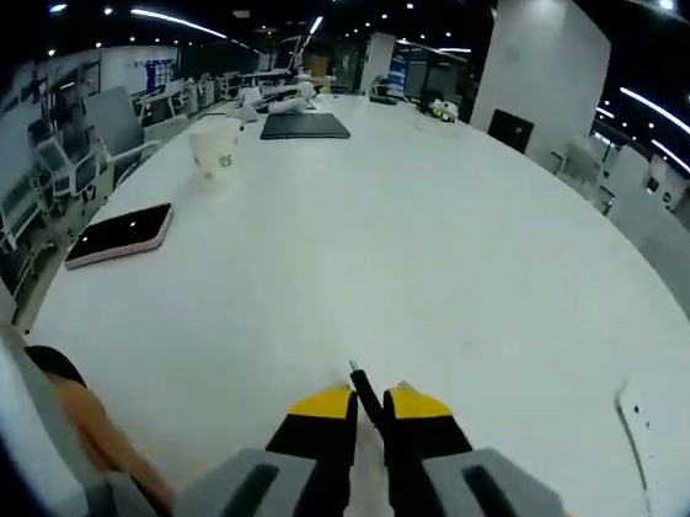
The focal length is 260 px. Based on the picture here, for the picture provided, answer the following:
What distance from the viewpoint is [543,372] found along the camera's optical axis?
143mm

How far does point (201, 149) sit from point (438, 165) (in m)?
0.401

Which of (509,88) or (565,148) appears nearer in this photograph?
(565,148)

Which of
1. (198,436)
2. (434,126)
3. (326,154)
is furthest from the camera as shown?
(434,126)

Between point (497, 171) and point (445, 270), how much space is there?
43.0 centimetres

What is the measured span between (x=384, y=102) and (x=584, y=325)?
126.9cm

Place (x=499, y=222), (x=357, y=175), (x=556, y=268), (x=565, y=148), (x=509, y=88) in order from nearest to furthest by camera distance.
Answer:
(x=556, y=268), (x=499, y=222), (x=357, y=175), (x=565, y=148), (x=509, y=88)

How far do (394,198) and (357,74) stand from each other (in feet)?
20.387

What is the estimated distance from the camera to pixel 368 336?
0.548ft

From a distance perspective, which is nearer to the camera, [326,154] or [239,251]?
[239,251]

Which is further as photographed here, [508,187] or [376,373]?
[508,187]

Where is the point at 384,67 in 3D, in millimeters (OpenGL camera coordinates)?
(804, 4462, -4770)

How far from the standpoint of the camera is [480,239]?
26.9 centimetres

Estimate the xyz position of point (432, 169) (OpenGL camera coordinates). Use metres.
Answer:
(0.153, 0.160, -0.423)

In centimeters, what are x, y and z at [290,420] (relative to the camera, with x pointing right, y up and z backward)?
(-1.9, -5.2, -7.1)

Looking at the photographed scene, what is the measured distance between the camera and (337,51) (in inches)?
178.42

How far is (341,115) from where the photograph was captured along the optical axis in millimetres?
726

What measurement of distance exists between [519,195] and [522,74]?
255.5cm

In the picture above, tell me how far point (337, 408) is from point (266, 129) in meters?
0.581

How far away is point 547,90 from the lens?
148.5cm

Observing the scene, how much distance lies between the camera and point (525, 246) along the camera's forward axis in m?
0.270

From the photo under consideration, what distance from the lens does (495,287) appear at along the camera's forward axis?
0.694 ft

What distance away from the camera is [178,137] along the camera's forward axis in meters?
0.519
